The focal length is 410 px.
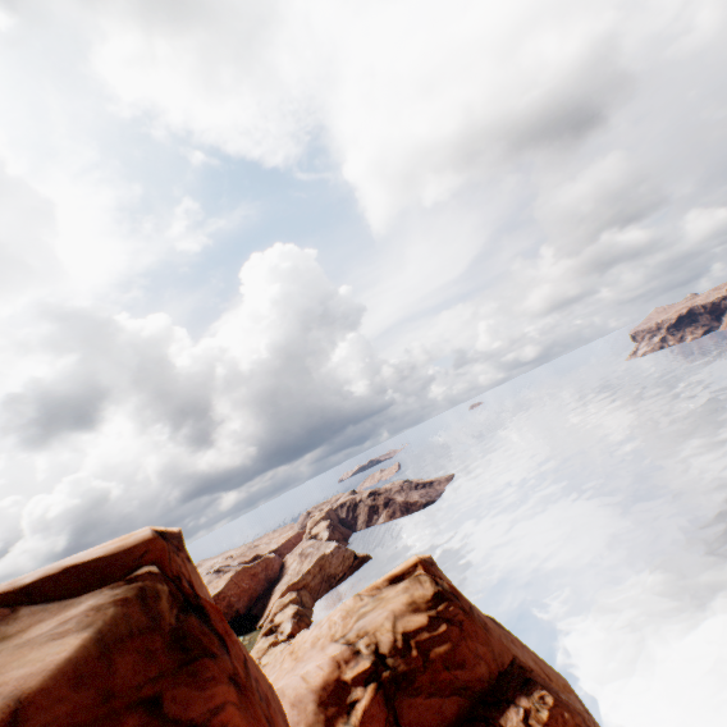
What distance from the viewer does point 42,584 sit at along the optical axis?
675 cm

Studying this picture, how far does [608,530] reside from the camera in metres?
56.9

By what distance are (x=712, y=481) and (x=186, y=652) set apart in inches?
2855

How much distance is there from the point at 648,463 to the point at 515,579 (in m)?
35.3

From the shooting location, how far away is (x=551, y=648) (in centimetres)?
4054

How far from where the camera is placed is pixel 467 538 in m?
78.4

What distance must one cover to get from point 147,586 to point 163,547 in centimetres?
171

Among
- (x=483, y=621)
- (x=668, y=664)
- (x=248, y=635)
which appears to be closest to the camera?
(x=483, y=621)

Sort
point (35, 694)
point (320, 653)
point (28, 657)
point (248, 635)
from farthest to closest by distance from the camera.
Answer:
point (248, 635), point (320, 653), point (28, 657), point (35, 694)

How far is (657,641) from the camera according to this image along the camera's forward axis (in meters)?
35.3

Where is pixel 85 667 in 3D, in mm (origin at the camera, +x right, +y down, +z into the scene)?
(-3720, 4085, 5367)

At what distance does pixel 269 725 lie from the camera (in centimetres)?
647

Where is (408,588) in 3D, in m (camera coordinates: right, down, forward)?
(2.50, 12.44, 22.20)

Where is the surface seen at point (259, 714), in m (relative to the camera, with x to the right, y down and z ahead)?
(-1.64, 5.54, 6.28)

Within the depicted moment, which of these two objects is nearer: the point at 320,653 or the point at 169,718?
the point at 169,718

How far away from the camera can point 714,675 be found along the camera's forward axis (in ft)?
98.8

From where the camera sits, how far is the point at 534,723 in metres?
15.6

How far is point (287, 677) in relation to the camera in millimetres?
17978

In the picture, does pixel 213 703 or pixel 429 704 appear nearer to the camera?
pixel 213 703

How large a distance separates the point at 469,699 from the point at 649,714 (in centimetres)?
2364

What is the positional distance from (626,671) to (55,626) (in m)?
44.7

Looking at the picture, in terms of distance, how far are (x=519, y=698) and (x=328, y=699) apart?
7.98 meters

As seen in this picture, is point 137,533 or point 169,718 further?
point 137,533
